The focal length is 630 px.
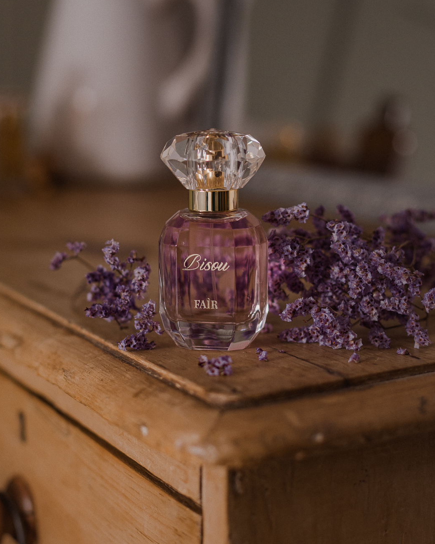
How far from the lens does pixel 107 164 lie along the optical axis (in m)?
1.03

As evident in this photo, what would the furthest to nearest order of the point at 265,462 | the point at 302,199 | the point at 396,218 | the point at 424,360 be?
1. the point at 302,199
2. the point at 396,218
3. the point at 424,360
4. the point at 265,462

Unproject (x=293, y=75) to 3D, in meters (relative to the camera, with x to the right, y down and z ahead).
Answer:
(0.12, -0.32, 1.04)

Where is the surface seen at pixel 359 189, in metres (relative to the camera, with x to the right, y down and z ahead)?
(0.20, -0.12, 0.91)

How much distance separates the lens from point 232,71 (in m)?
1.12

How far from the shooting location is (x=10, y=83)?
59.6 inches

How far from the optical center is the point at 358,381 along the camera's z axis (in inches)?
12.7

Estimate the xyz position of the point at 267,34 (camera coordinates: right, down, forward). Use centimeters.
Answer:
(8, -40, 106)

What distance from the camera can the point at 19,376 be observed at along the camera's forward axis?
46 centimetres

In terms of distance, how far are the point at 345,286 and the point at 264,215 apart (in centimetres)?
6

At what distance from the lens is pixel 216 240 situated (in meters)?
0.35

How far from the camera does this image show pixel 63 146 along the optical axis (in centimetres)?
104

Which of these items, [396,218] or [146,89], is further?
[146,89]

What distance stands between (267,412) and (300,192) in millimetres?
717

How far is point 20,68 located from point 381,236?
1336 millimetres

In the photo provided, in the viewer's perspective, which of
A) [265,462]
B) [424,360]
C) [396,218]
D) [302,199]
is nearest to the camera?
[265,462]

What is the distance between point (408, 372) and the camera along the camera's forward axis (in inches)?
13.3

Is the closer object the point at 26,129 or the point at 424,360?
the point at 424,360

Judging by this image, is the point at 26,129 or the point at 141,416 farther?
the point at 26,129

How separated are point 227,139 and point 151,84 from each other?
70 cm

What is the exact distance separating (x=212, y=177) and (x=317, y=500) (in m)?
0.18

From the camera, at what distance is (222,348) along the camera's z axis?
37 cm

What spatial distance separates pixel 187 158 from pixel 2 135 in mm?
746
